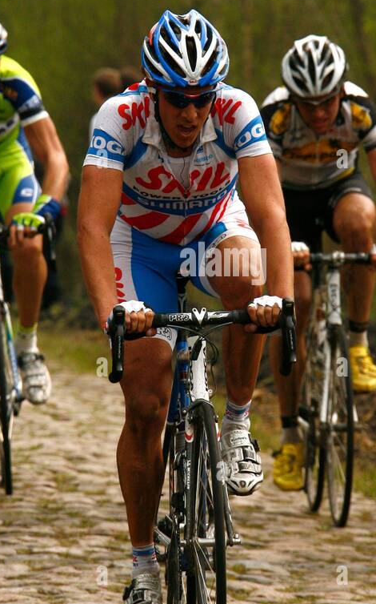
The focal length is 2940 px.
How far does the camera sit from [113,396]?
92.4 feet

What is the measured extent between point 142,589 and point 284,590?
2682 mm

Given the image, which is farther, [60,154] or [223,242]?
[60,154]

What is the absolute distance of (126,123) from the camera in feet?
37.0

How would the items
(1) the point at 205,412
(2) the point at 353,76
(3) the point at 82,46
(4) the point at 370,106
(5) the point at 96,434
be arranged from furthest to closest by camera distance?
(3) the point at 82,46
(2) the point at 353,76
(5) the point at 96,434
(4) the point at 370,106
(1) the point at 205,412

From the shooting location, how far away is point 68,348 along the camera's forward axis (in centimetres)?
3480

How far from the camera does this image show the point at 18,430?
23.7 m

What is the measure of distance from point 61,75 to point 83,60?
526mm

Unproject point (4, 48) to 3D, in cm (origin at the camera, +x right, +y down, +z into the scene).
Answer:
(-109, -150, 1742)

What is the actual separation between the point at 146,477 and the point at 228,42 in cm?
2767

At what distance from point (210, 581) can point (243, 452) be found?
20.0 inches

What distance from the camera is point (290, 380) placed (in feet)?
59.2

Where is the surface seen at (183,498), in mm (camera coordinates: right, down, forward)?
(-17, 757, 11322)

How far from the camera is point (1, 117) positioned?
60.1ft

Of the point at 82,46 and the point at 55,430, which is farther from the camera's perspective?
the point at 82,46

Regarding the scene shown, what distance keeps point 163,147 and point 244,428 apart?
114 centimetres

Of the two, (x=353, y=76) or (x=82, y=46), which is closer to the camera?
(x=353, y=76)

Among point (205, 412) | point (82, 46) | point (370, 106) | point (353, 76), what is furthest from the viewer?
point (82, 46)

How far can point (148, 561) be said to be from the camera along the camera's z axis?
12.0 meters

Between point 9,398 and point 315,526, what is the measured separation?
2.01 m

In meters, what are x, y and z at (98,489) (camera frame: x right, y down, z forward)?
(-0.59, 1.22, 19.24)

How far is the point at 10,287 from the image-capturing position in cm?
1950

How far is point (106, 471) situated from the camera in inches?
805
